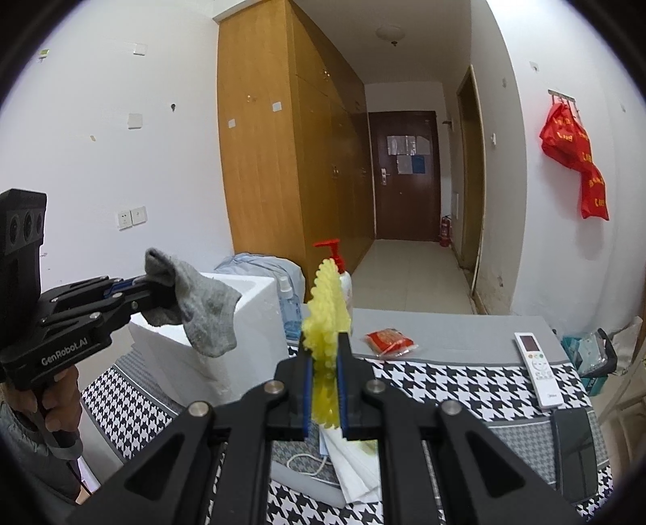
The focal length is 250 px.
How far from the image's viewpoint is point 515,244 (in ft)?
3.435

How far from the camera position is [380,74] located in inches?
100.50

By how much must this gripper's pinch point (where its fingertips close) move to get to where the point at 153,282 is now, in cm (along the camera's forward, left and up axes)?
(0.5, 11.2, 3.2)

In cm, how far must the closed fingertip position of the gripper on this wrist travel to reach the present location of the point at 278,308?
24.5

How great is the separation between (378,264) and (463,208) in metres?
1.200

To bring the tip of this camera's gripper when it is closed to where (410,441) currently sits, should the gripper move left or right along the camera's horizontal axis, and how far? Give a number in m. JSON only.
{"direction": "right", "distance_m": 0.022}

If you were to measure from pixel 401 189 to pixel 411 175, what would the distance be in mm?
268

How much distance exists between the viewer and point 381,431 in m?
0.063

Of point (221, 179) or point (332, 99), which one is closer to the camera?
point (221, 179)

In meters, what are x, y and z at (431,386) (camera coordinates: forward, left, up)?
(0.323, -0.163, -0.169)

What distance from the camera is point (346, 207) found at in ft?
7.650

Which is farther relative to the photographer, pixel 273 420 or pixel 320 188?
pixel 320 188

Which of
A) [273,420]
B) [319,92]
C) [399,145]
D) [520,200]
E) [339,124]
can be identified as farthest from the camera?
[399,145]

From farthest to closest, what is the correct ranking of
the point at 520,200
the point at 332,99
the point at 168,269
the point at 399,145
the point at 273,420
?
the point at 399,145
the point at 332,99
the point at 520,200
the point at 168,269
the point at 273,420

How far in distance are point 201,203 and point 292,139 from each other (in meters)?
0.689

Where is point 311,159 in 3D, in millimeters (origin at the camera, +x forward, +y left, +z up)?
(1516, 79, 766)

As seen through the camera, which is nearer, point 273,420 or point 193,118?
point 273,420

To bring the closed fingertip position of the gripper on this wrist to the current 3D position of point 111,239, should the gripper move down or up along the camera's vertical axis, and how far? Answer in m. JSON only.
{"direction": "up", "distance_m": 0.206}

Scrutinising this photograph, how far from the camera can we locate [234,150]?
1429 millimetres

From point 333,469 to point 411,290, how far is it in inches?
84.00

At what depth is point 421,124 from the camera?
2943mm

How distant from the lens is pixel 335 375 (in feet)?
0.331

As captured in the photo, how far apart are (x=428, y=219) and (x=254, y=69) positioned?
314.8 cm

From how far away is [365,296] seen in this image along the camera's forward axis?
2184 millimetres

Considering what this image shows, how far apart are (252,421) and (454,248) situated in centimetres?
350.1

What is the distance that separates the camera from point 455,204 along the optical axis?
113.76 inches

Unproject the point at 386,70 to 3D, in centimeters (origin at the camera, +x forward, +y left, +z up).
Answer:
(239.8, -85.4, 275.0)
